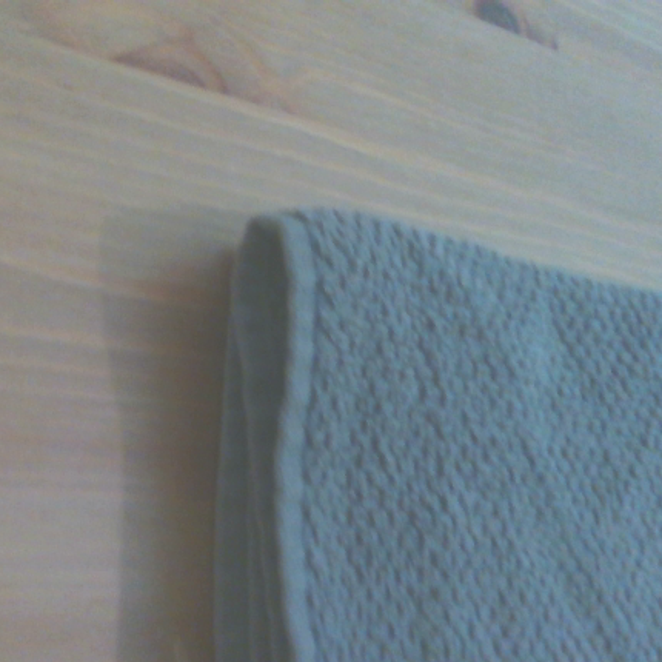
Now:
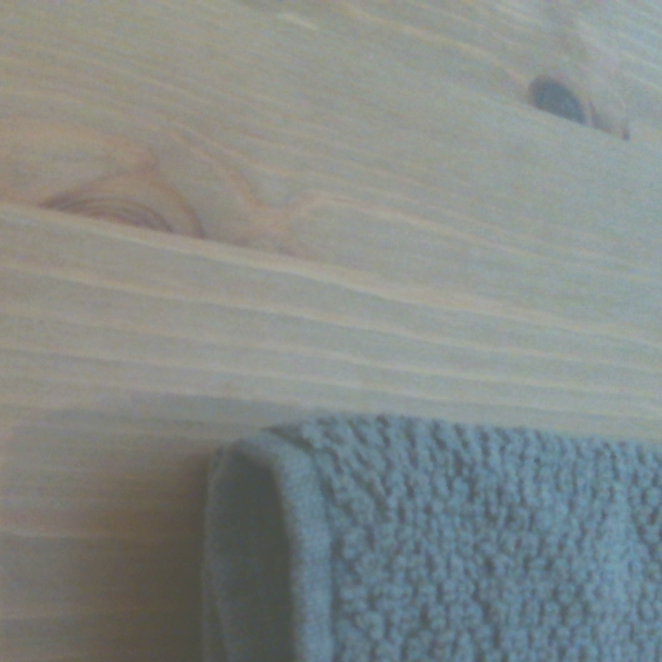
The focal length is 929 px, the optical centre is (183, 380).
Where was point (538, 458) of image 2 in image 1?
[474, 259]
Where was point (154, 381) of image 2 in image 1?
[196, 194]
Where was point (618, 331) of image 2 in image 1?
[546, 197]
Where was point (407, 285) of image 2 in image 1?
[380, 145]
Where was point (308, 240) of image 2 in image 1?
[306, 104]
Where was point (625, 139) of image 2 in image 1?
[554, 49]
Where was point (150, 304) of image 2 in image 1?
[192, 139]
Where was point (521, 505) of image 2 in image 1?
[457, 286]
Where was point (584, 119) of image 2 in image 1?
[519, 30]
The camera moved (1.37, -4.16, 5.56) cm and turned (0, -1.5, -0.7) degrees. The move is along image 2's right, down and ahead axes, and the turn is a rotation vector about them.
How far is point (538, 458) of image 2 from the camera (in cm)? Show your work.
Match in image 1: (474, 259)
Lens distortion: small
With the camera's turn undone = (474, 259) rotated by (0, 1.5, 0.7) degrees = (502, 262)
Disparity in y = 262 - 458 = -196 px
Pixels from centre = 262 - 380 = -118 px
Depth = (focal length * move down - pixels from centre * move ahead) / disparity = (929 * (-4.16) - (-118) * 5.56) / (-196) = (-3864.64 - (-656.08)) / (-196) = -3208.56 / (-196) = 16.4 cm
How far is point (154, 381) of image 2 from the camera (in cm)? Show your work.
Match in image 1: (196, 194)
Lens distortion: small
With the camera's turn undone = (196, 194) rotated by (0, 1.5, 0.7) degrees = (223, 194)
Disparity in y = 194 - 381 = -187 px
Pixels from centre = 194 - 380 = -186 px
Depth = (focal length * move down - pixels from centre * move ahead) / disparity = (929 * (-4.16) - (-186) * 5.56) / (-187) = (-3864.64 - (-1034.16)) / (-187) = -2830.48 / (-187) = 15.1 cm
